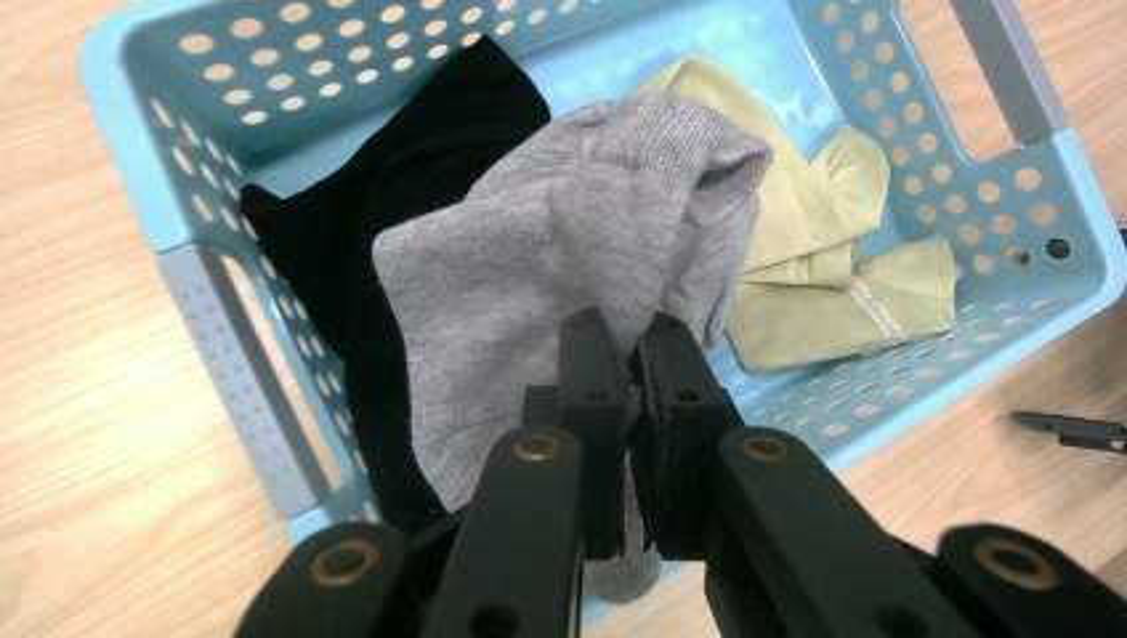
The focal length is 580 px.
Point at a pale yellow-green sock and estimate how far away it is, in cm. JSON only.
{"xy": [796, 325], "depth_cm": 26.1}
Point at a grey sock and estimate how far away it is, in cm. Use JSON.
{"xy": [604, 221], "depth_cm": 10.2}
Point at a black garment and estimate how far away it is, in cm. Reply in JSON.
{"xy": [474, 112], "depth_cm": 23.7}
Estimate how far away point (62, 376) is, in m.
0.22
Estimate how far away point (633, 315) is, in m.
0.11
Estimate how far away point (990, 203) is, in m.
0.24
